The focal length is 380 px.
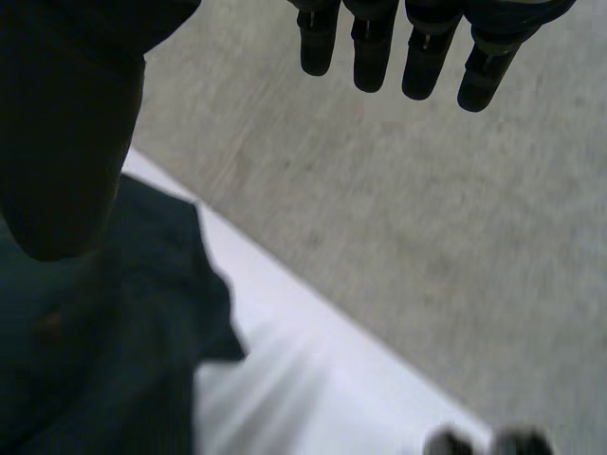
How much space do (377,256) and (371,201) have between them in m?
0.09

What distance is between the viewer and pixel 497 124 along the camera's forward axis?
1.714ft

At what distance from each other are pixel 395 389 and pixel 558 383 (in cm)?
24.1

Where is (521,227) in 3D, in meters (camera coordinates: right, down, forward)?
(0.313, 0.004, 0.525)

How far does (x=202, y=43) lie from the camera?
2.169ft

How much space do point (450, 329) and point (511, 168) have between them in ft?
0.84

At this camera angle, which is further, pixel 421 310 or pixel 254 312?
pixel 421 310

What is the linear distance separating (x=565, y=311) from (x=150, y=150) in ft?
2.44

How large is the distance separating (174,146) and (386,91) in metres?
0.40

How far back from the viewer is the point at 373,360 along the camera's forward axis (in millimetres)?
546

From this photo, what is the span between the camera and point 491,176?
531 millimetres

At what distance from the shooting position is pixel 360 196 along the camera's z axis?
59.7 cm

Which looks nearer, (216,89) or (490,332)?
(490,332)

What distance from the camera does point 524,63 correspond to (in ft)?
1.65

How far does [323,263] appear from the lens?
0.63 meters

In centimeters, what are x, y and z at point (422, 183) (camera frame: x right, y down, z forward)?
(18.4, -6.2, 56.4)

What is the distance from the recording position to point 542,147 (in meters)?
0.51

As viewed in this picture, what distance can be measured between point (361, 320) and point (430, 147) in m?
0.30

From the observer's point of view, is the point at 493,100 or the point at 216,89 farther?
the point at 216,89

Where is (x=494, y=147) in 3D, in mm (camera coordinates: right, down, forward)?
(275, -109, 526)

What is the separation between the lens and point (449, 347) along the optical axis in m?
0.57
